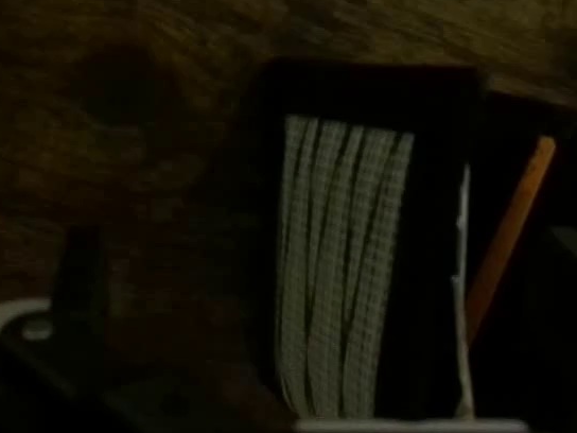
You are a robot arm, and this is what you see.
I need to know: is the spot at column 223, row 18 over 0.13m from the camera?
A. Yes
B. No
A

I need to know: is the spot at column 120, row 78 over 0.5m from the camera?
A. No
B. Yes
A

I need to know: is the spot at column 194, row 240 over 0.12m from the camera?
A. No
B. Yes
B

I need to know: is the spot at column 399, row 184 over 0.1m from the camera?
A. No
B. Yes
B

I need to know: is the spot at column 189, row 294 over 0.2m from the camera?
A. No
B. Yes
B

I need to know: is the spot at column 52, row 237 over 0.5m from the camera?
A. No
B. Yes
A

